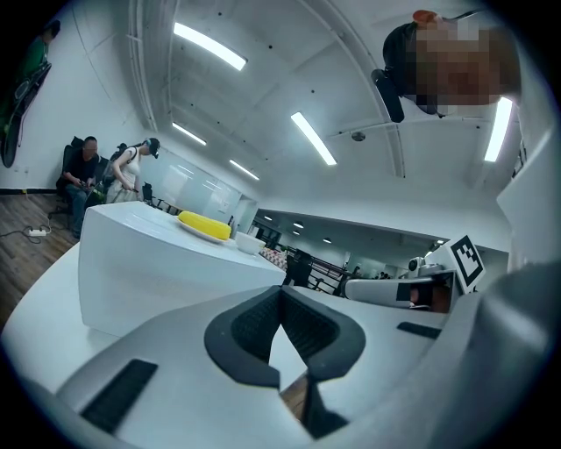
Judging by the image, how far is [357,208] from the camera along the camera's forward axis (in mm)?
2975

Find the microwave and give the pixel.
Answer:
(167, 272)

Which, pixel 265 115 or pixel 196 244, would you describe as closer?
pixel 196 244

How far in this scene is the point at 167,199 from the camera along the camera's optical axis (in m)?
3.84

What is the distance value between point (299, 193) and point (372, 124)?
299.1 centimetres

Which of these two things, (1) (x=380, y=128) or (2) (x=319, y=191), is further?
(2) (x=319, y=191)

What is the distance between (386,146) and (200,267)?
3.43m

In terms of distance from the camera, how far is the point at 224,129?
3824mm

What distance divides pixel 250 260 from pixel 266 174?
5742 millimetres

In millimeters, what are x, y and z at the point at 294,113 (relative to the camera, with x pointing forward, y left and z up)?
(1594, -222, 1574)

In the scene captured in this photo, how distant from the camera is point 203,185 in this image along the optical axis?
452.6 centimetres

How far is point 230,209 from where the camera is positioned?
515.8 centimetres

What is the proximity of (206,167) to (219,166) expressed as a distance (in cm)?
51.5

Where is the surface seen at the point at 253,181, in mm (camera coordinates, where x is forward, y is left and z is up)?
(5468, 1103, 1764)

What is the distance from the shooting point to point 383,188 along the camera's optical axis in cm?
261.4

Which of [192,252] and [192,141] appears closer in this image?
[192,252]

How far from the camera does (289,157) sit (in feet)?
13.72

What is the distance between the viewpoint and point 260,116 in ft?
9.32
